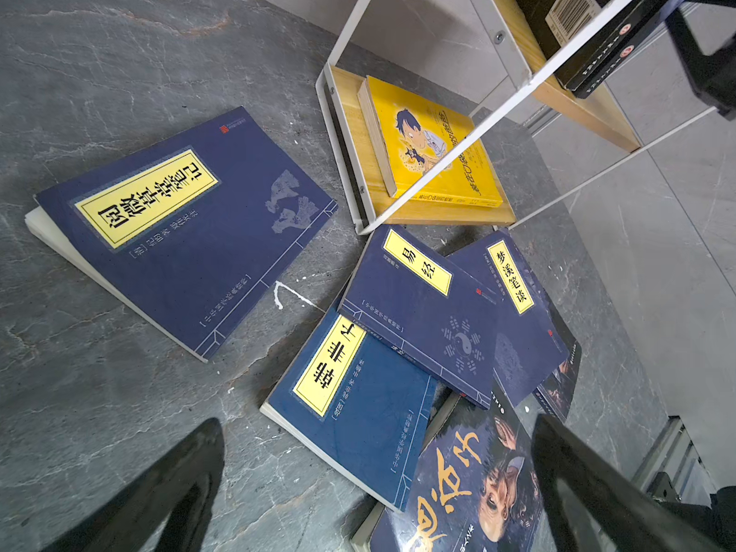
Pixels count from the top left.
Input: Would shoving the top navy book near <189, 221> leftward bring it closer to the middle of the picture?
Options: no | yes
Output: no
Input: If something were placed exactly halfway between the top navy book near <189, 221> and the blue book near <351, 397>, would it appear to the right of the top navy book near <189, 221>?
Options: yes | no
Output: yes
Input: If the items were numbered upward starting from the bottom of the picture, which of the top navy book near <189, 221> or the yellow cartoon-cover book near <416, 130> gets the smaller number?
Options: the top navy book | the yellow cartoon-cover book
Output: the top navy book
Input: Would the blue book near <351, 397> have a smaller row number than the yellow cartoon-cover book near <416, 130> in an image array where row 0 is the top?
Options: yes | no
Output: no
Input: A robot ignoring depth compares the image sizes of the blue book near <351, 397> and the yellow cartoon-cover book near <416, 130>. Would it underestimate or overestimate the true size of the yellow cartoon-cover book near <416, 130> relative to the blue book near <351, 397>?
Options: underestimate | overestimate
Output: underestimate
